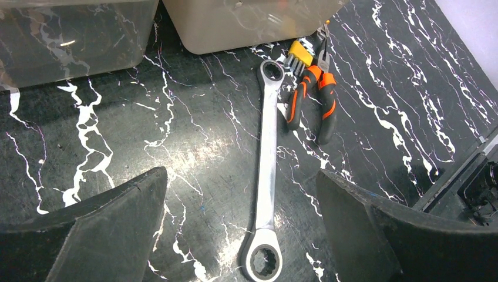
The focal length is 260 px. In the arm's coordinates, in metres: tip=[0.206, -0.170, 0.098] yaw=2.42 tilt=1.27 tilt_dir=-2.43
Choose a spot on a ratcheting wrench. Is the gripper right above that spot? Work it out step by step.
Ratcheting wrench: pixel (266, 170)
Where the gripper would land: (202, 196)
Offset right in the picture ≈ 0.061 m
Offset up in the picture ≈ 0.029 m
Picture right, in the arm's axes = (cos(yaw), sin(yaw)) = (cos(2.42), sin(2.42)) = (-0.751, 0.661)
Picture up, in the arm's axes = (-sin(yaw), cos(yaw)) = (-0.661, -0.751)
Move = offset right × picture right + offset up × picture up = 0.061 × (-0.751, 0.661) + 0.029 × (-0.661, -0.751) = (-0.065, 0.019) m
Goal = tip + move = (0.206, -0.170) + (-0.065, 0.019) = (0.141, -0.151) m
Distance to move = √((-0.065)² + 0.019²) = 0.068 m
Lined up (within 0.02 m)? 0.068 ≥ 0.02, so no
